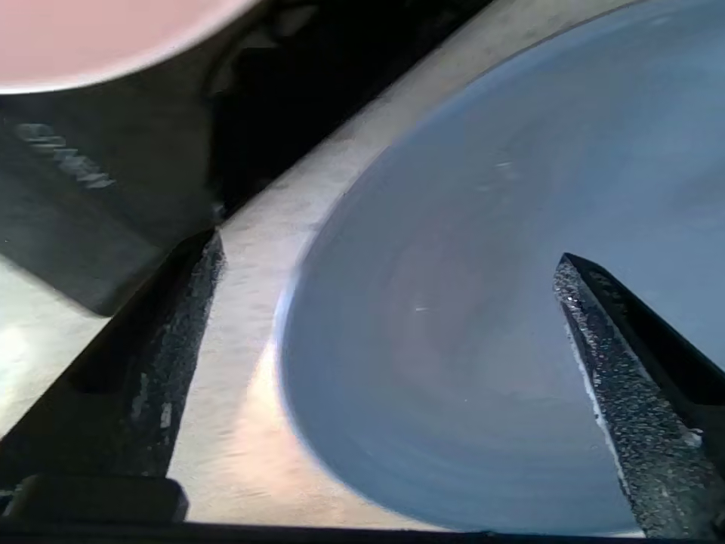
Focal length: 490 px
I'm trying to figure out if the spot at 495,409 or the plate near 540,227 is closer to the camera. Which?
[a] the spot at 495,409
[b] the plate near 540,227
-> b
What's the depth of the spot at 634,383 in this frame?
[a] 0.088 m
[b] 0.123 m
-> a
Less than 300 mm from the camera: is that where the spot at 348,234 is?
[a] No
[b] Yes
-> b
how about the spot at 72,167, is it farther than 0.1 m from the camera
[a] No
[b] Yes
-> b
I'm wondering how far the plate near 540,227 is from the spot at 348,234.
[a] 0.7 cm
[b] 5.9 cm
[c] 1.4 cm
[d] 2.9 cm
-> b
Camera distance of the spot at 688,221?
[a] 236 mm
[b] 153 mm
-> b
